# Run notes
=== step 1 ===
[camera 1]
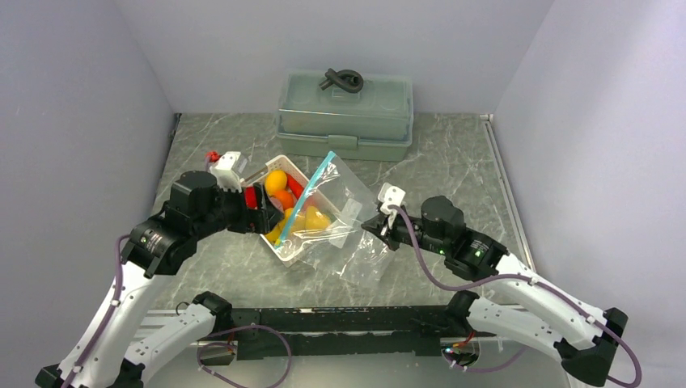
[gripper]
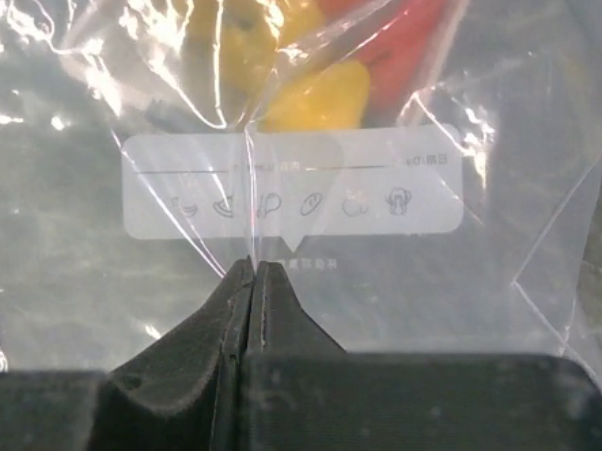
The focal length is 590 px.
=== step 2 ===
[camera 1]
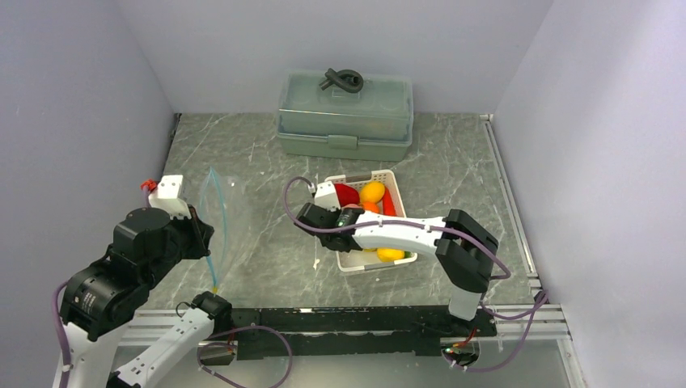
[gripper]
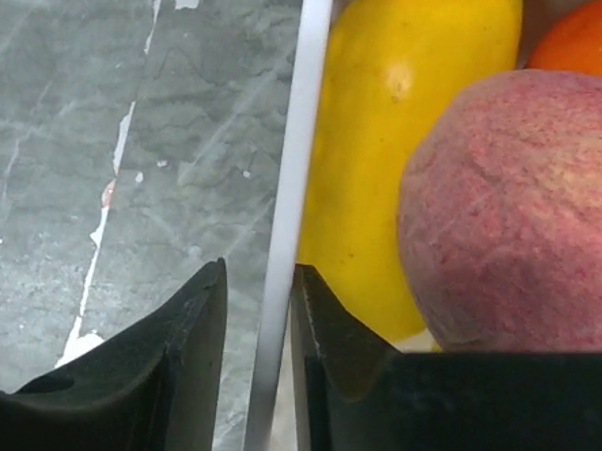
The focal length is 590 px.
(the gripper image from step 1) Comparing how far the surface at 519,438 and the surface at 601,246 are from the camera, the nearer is the surface at 519,438.
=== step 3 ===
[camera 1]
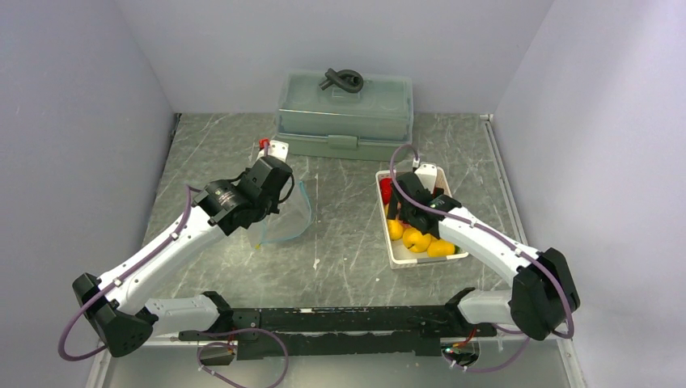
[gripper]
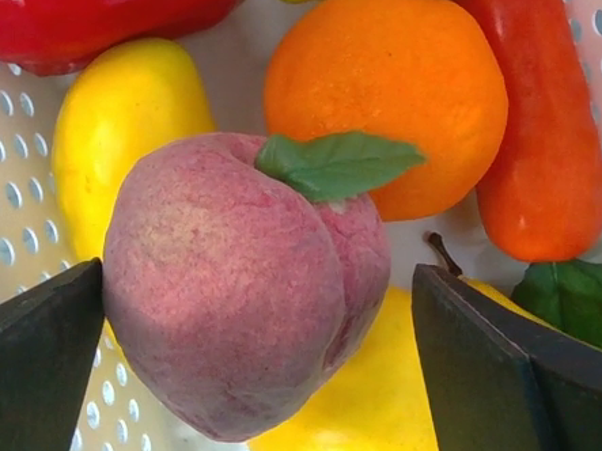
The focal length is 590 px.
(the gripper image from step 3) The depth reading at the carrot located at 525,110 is 19.8 cm.
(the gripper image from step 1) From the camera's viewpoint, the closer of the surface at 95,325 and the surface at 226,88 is the surface at 226,88.
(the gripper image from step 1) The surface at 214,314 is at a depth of 10.5 cm.
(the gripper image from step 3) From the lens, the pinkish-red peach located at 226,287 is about 11.5 cm away.
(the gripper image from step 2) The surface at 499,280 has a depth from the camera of 10.0 cm.
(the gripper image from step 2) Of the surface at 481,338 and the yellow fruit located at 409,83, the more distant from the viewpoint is the yellow fruit located at 409,83.
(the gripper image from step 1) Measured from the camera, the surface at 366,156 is 15.1 cm away.
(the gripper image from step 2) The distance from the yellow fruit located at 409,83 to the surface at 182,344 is 9.1 cm.
